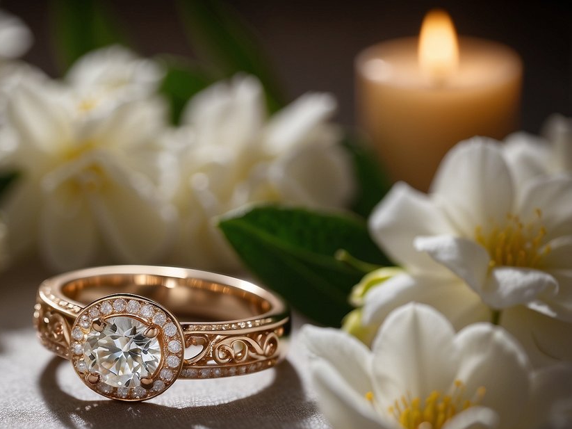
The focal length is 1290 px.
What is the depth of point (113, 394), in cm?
11.7
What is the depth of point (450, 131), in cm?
15.4
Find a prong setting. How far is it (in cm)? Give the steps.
Location: (127, 347)
Edges: (71, 329), (181, 366)
Size in the image = √((181 - 71)² + (366 - 329)²) = 116 px
True size ≈ 1.1 cm
Distance = focal length × true size / size in the image = 1290 × 1.1 / 116 = 12.2 cm
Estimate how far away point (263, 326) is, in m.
0.121
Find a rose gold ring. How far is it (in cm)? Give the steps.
Location: (152, 332)
Edges: (33, 324), (286, 332)
Size in the image = √((286 - 33)² + (332 - 324)²) = 253 px
True size ≈ 2.3 cm
Distance = focal length × true size / size in the image = 1290 × 2.3 / 253 = 11.7 cm
